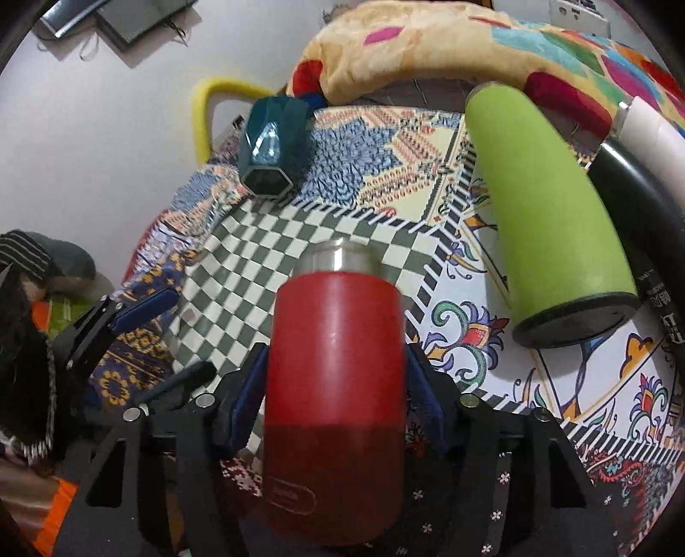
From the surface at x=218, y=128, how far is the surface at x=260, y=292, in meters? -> The distance is about 1.213m.
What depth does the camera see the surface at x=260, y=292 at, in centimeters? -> The depth is 19.1cm.
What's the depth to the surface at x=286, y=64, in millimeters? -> It's 1089mm away.
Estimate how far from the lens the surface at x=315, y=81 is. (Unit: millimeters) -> About 498mm.
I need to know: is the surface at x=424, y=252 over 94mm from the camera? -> yes
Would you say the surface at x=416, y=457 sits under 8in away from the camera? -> yes
